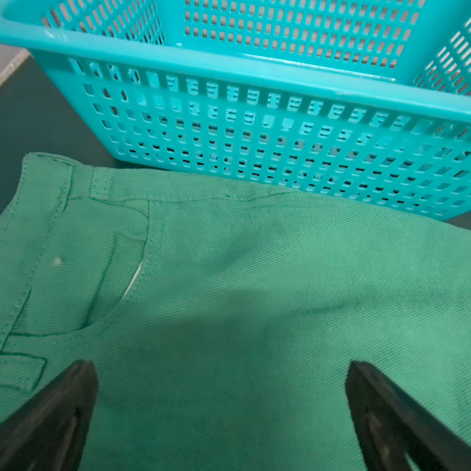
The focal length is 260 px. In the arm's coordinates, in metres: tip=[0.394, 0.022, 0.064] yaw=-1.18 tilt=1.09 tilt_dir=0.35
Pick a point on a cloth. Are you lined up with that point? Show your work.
Cloth: pixel (222, 290)
Spot straight below the gripper: (218, 394)
Offset right in the image ≈ 0.002 m
Offset up in the image ≈ 0.053 m
Image right, in the arm's axes = (cos(yaw), sin(yaw)) = (cos(-1.18), sin(-1.18)) = (0.381, -0.925)
Image up, in the arm's axes = (-sin(yaw), cos(yaw)) = (0.925, 0.381)
Move = offset right · image right + offset up · image up = 0.002 · (0.381, -0.925) + 0.053 · (0.925, 0.381) = (0.050, 0.018) m
Target = tip + move = (0.394, 0.022) + (0.050, 0.018) = (0.444, 0.040) m
Length of the move = √(0.050² + 0.018²) = 0.053 m
Lined up (within 0.02 m)? 0.053 ≥ 0.02, so no
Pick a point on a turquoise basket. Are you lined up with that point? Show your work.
Turquoise basket: pixel (423, 106)
Spot straight below the gripper: (218, 394)
Offset right in the image ≈ 0.081 m
Offset up in the image ≈ 0.088 m
Image right, in the arm's axes = (cos(yaw), sin(yaw)) = (cos(-1.18), sin(-1.18)) = (0.381, -0.925)
Image up, in the arm's axes = (-sin(yaw), cos(yaw)) = (0.925, 0.381)
Move = offset right · image right + offset up · image up = 0.081 · (0.381, -0.925) + 0.088 · (0.925, 0.381) = (0.112, -0.041) m
Target = tip + move = (0.394, 0.022) + (0.112, -0.041) = (0.506, -0.019) m
Length of the move = √(0.112² + (-0.041)²) = 0.119 m
Lined up (within 0.02 m)? 0.119 ≥ 0.02, so no
